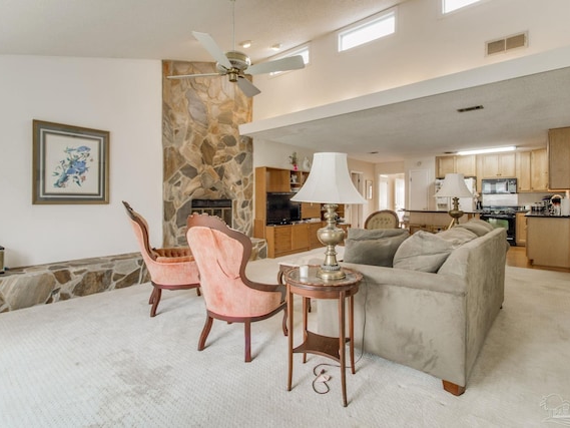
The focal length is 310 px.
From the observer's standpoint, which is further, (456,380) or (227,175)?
(227,175)

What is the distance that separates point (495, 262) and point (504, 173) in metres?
6.50

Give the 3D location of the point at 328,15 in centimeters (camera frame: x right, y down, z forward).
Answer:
(62, -291, 460)

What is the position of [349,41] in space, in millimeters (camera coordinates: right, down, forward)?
(1054, -2857, 5207)

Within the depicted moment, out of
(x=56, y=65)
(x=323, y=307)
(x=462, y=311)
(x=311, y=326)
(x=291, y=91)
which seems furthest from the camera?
(x=291, y=91)

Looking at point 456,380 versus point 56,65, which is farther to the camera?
point 56,65

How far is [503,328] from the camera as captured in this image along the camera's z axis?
2857mm

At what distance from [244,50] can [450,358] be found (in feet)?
17.3

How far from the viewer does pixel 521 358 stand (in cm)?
231

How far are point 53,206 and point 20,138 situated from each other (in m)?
0.87

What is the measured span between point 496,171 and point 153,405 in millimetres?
9108

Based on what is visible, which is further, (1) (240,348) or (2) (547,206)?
(2) (547,206)

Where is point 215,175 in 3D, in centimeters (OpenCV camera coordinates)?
(-128, -70, 569)

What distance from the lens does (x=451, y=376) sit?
1831 millimetres

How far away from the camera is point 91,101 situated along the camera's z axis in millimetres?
4179

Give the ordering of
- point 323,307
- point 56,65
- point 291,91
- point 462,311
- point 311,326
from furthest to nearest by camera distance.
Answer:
point 291,91
point 56,65
point 311,326
point 323,307
point 462,311

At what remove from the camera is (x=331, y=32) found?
5.27 metres

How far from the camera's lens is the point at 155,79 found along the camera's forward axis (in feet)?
15.9

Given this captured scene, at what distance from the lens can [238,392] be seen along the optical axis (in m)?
1.85

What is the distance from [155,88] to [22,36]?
1823 millimetres

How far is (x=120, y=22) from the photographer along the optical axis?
336cm

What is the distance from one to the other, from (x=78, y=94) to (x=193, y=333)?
3537 millimetres

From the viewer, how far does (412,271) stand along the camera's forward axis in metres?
2.01
